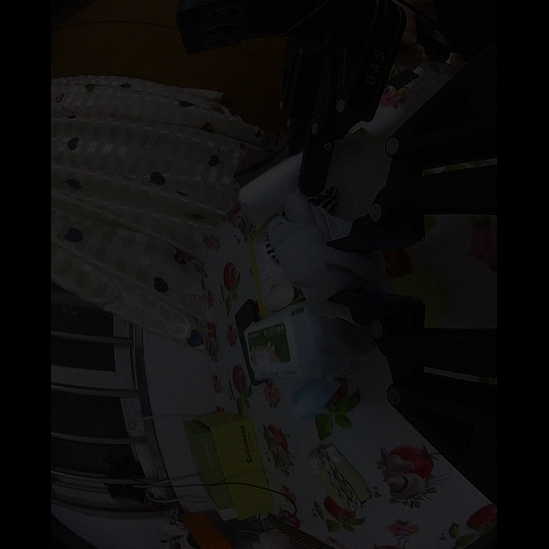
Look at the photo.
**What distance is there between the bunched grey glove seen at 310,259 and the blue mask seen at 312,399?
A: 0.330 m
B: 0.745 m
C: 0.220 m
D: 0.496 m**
C

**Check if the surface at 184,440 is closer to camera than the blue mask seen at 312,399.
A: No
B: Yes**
A

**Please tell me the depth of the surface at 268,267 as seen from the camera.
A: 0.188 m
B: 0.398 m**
B

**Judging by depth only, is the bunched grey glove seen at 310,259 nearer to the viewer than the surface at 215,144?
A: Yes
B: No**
A

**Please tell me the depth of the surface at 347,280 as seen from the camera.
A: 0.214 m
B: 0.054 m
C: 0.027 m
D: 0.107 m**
D

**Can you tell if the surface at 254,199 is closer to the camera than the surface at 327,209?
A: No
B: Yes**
B

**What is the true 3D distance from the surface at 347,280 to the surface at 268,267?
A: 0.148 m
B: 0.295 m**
B

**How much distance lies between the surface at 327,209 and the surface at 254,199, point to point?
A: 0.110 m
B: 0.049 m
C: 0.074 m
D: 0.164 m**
D

